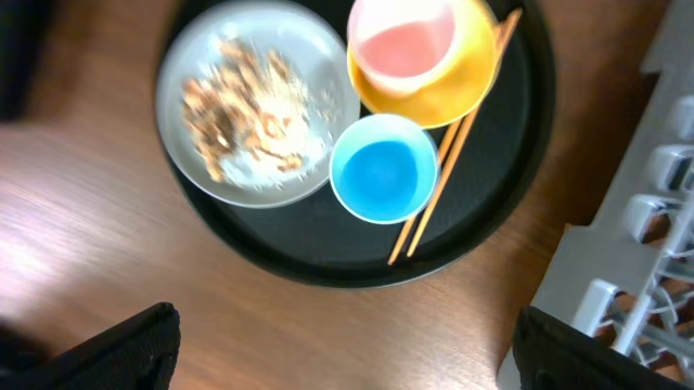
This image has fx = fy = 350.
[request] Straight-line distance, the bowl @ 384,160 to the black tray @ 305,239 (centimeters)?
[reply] I'd say 12.5 centimeters.
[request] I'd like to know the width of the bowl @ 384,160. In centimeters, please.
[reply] I'd say 7.6 centimeters.
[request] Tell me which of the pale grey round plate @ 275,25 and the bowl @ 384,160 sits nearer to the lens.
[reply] Closer: the bowl
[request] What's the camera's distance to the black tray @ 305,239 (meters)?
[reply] The black tray @ 305,239 sits about 0.342 meters away.
